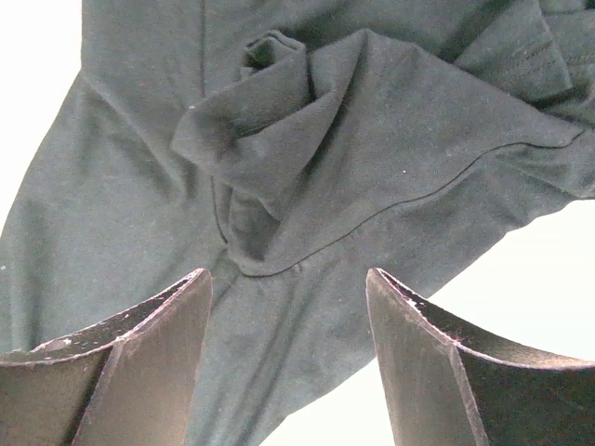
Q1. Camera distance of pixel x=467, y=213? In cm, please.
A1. approx. 21.4 centimetres

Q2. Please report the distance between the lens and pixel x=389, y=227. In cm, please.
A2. approx. 22.0 centimetres

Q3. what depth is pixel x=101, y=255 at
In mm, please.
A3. approx. 248 millimetres

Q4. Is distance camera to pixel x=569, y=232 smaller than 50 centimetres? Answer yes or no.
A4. yes

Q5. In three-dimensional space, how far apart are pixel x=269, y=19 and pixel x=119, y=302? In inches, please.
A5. approx. 8.2 inches

